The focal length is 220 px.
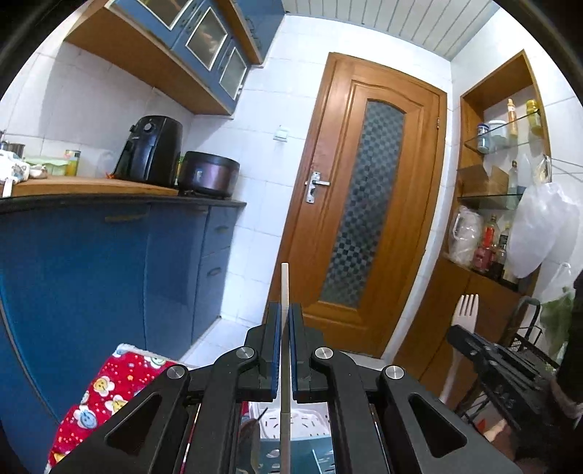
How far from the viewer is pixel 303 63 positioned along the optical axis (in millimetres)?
1095

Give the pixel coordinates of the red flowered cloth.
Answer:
[106, 387]

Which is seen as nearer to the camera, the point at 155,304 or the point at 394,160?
the point at 155,304

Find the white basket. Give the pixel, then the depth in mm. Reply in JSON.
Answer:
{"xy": [306, 423], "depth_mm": 251}

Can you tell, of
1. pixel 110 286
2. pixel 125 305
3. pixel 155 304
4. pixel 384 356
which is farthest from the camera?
pixel 384 356

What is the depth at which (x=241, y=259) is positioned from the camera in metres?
1.37

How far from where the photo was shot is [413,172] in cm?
114.4

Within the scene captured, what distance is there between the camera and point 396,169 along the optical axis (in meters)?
1.16

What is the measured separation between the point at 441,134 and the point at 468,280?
953 mm

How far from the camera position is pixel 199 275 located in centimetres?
99.3

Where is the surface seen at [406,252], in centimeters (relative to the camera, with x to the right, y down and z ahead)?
(72.0, 1.7, 123.1)

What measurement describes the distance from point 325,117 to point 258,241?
0.85m

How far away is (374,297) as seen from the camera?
4.260 feet

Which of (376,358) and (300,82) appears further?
(376,358)

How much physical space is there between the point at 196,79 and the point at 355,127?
0.90 metres

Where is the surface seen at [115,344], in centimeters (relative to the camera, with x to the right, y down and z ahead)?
(-49.5, 27.2, 46.6)

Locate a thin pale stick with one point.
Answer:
(284, 288)

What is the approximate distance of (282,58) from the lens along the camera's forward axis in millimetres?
1100

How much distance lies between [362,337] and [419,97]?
1.66m

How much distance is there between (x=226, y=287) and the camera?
4.629 feet
